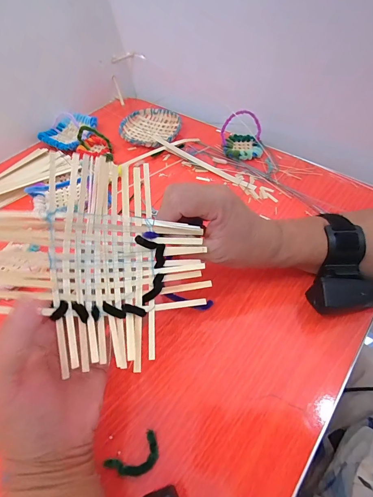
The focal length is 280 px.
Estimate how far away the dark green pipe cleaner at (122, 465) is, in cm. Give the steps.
Endpoints: (104, 467), (155, 432)
Real size ~ 5.1 cm
Size in pixels = sqrt((155 - 104)**2 + (467 - 432)**2) = 62 px
Distance from the camera = focal length * real size / size in pixels = 280 * 5.1 / 62 = 23.0 cm
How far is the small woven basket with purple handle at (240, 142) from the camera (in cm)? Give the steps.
Endpoints: (242, 110), (242, 160)
Real size ~ 8.3 cm
Size in pixels = 160 - 110 = 50 px
Distance from the camera = focal length * real size / size in pixels = 280 * 8.3 / 50 = 46.5 cm
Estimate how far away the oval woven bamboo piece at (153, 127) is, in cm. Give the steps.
Endpoints: (118, 127), (181, 127)
Real size ~ 11.5 cm
Size in pixels = 181 - 118 = 63 px
Distance from the camera = focal length * real size / size in pixels = 280 * 11.5 / 63 = 51.1 cm
